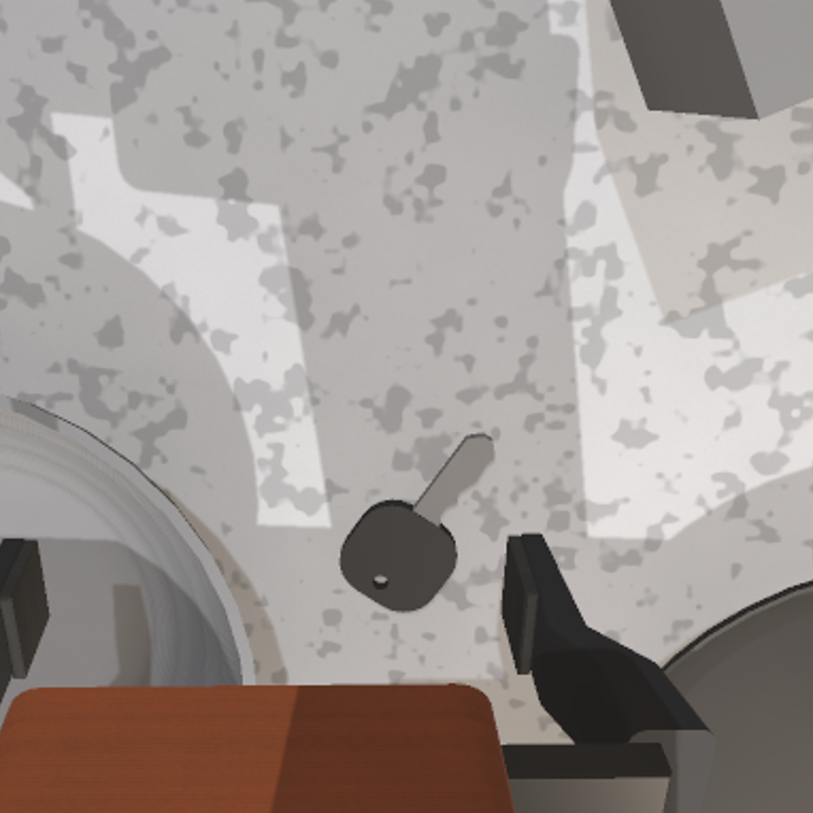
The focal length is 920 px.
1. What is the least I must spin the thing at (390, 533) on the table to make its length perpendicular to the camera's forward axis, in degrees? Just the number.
56
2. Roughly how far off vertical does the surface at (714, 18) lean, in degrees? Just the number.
0
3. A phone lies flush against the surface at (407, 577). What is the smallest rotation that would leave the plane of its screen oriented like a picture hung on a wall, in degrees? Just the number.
90
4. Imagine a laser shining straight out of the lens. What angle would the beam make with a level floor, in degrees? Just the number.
71
